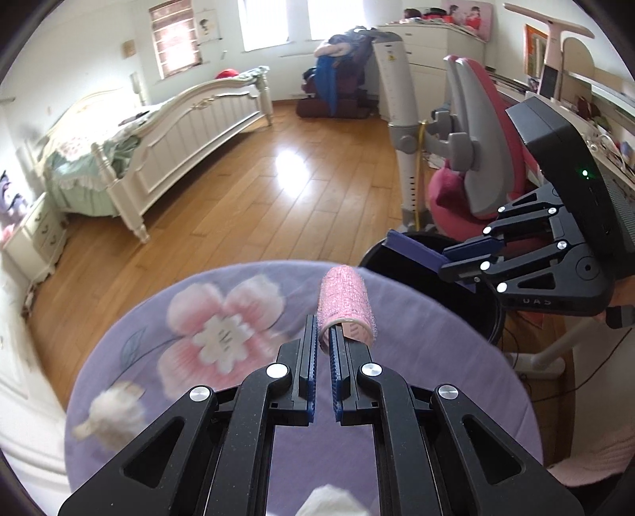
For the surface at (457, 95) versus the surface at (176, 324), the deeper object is the surface at (457, 95).
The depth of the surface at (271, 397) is 6.8 cm.
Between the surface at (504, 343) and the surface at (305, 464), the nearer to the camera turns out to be the surface at (305, 464).
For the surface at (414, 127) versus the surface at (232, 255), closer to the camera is the surface at (414, 127).
